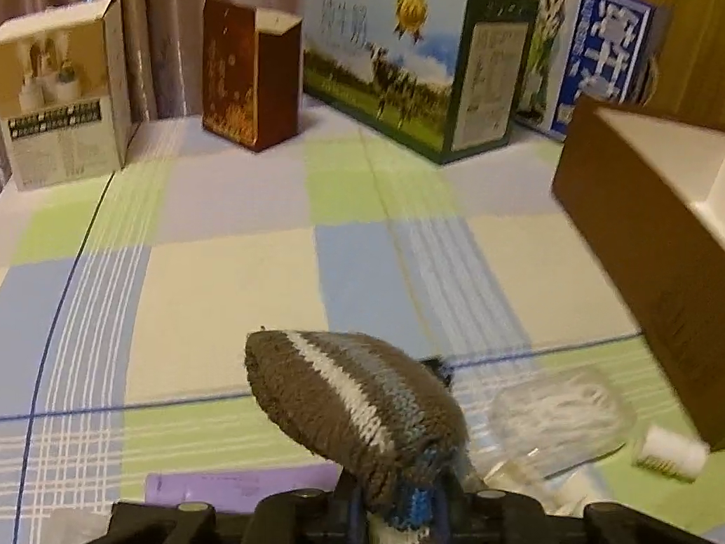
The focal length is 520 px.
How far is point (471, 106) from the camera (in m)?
0.520
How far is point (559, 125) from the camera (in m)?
0.626
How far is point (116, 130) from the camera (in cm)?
46.5
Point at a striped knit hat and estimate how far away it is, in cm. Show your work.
Position in the image: (350, 399)
Opposite edges: (309, 449), (393, 346)
Span in the image = √((393 - 309)² + (449 - 346)²) = 133 px
Real span ≈ 3.2 cm
Depth = focal length · real span / span in the image = 520 · 3.2 / 133 = 12.5 cm
